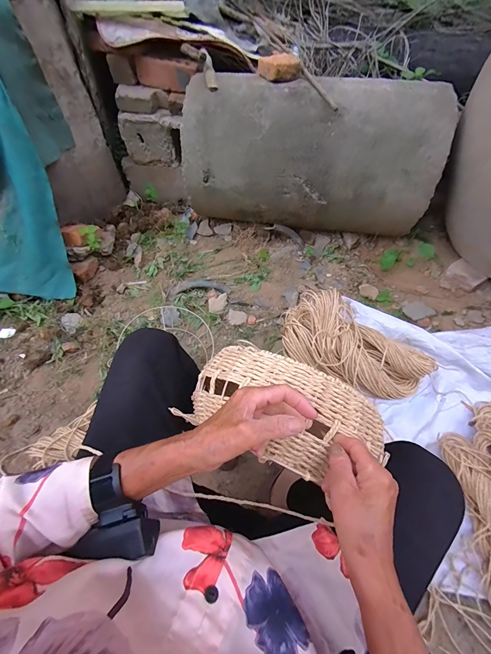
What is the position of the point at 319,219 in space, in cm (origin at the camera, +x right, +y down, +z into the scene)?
(28.9, -41.7, 112.4)

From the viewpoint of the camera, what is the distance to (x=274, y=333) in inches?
41.39

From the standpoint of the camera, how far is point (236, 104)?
0.951 metres

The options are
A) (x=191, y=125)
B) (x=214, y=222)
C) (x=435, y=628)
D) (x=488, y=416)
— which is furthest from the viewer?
(x=214, y=222)

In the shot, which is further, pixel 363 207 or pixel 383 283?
pixel 383 283

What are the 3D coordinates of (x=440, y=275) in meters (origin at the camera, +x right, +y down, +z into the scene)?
(0.790, -0.208, 1.174)

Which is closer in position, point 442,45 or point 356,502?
point 356,502

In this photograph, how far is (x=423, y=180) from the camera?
3.066ft

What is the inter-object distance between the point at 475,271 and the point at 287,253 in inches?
29.11

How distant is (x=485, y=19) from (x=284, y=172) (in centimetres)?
134.1

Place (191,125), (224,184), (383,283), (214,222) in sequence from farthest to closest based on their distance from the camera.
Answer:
1. (214,222)
2. (383,283)
3. (224,184)
4. (191,125)

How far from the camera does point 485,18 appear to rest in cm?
132.5

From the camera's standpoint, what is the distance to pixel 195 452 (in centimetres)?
27.1

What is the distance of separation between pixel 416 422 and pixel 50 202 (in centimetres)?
141.1

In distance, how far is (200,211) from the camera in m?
1.262

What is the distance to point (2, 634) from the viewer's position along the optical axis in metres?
0.158

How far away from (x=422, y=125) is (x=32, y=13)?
4.086ft

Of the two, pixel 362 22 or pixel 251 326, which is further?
pixel 362 22

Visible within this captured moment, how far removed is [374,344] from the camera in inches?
35.46

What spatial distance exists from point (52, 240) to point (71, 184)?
0.236m

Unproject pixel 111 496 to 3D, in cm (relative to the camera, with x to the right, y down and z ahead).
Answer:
(-12.5, 15.7, 26.9)

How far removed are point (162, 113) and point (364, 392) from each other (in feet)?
4.241

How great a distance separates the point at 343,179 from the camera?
0.979 metres
